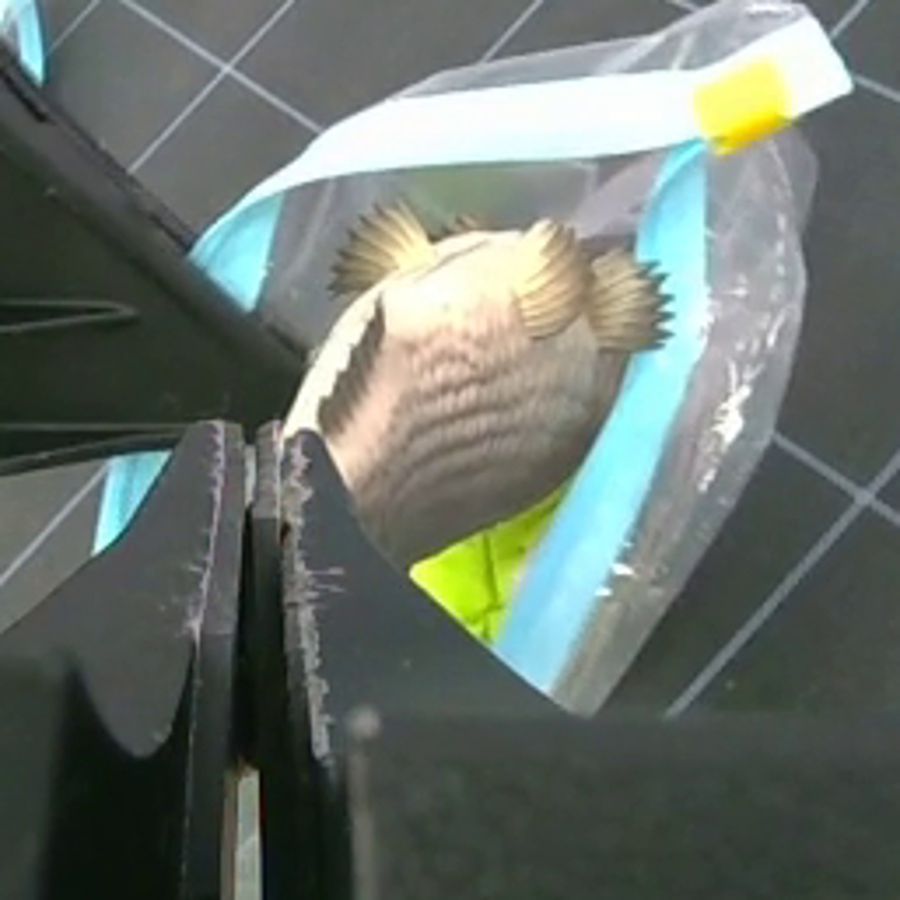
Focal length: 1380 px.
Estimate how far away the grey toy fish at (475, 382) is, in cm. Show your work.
Real size ≈ 4.8 cm
Edge pixels: (329, 285), (582, 454)
Apparent size = sqrt((582 - 329)^2 + (454 - 285)^2) = 304 px
Distance = focal length * real size / apparent size = 1380 * 4.8 / 304 = 21.8 cm
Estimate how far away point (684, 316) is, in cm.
21.5
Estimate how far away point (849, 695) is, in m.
0.336
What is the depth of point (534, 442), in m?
0.208
